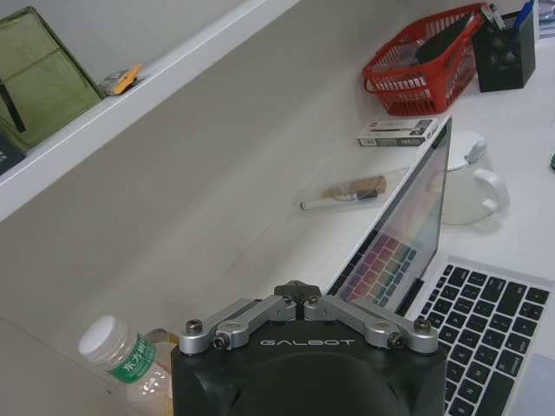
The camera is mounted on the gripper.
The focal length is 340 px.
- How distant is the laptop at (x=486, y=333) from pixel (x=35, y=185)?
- About 15.9 in, straight-line.
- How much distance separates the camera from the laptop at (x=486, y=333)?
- The camera is 13.0 in from the laptop at (x=486, y=333).
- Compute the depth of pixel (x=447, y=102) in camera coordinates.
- Close to 25.8 in.
